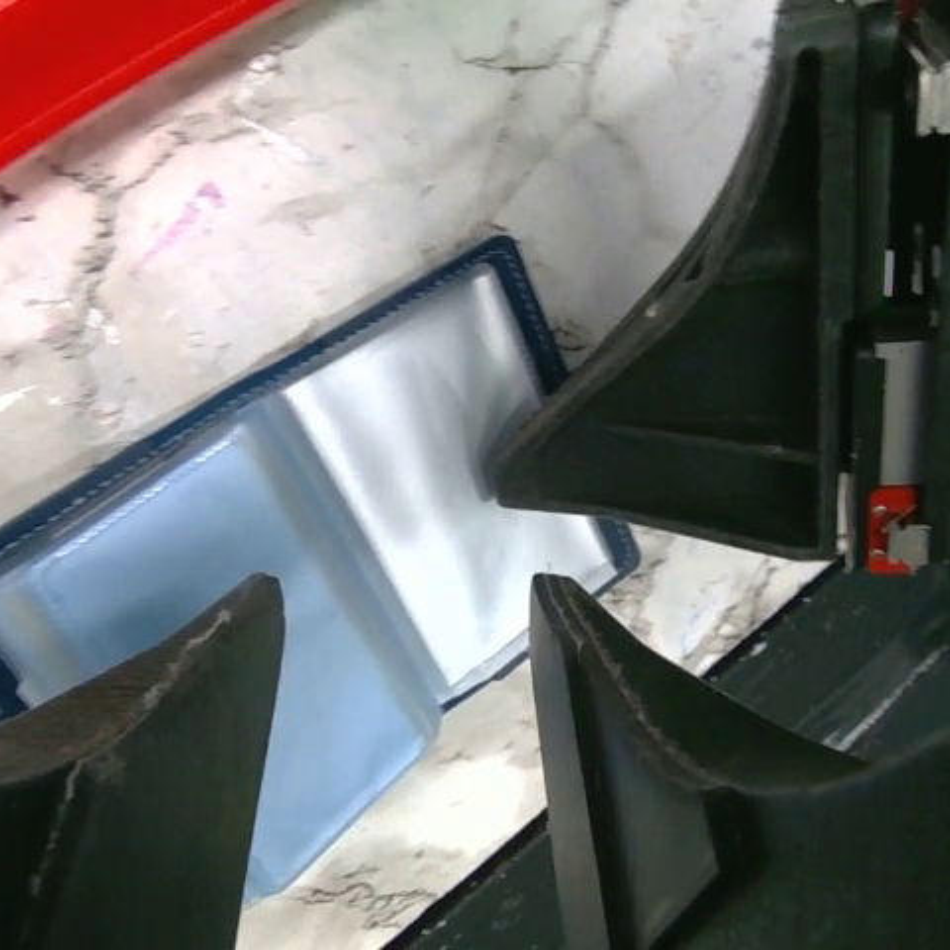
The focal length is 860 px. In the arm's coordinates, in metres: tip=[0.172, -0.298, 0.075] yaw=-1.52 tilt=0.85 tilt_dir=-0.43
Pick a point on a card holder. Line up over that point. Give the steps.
Card holder: pixel (311, 483)
Where the gripper would land: (310, 539)
Offset right in the picture ≈ 0.002 m
Offset up in the picture ≈ 0.013 m
Picture right, in the arm's axes = (cos(yaw), sin(yaw)) = (cos(-1.52), sin(-1.52)) = (0.051, -0.999)
Picture up, in the arm's axes = (-sin(yaw), cos(yaw)) = (0.999, 0.051)
Move = offset right × picture right + offset up × picture up = 0.002 × (0.051, -0.999) + 0.013 × (0.999, 0.051) = (0.013, -0.001) m
New position = tip + move = (0.172, -0.298) + (0.013, -0.001) = (0.185, -0.299) m
Distance to move = √(0.013² + (-0.001)²) = 0.013 m
Lined up before moving (within 0.02 m)? 0.013 < 0.02, so yes
